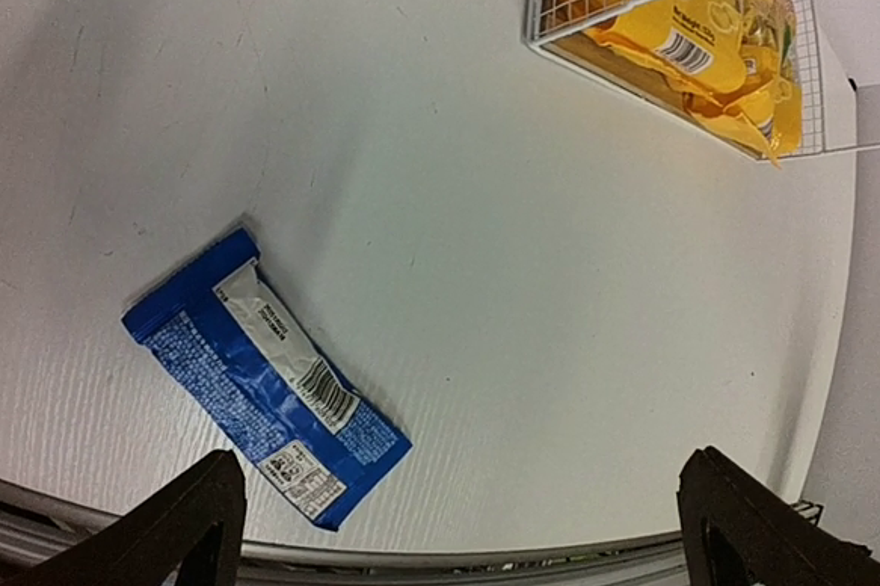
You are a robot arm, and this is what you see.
Prompt: gripper to the blue packet @ (215, 325): go left or go right? Tell me briefly.
Response: Left!

Prompt: How far forward of the tool tip is the blue packet @ (215, 325), along the tool axis? Tell me briefly.
Response: 0.089 meters or so.

